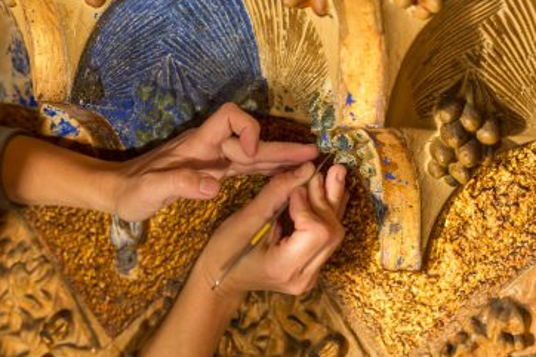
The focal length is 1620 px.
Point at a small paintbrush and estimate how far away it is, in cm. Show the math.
Location: (262, 231)
Opposite edges: (212, 289), (332, 151)
Span in the image = √((332 - 212)² + (289 - 151)²) = 183 px
Physical span ≈ 14.0 cm
Distance from the camera = focal length · physical span / span in the image = 1620 · 14.0 / 183 = 123.9 cm
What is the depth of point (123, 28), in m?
1.31
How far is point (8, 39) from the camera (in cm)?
140.2
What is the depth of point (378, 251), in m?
1.28
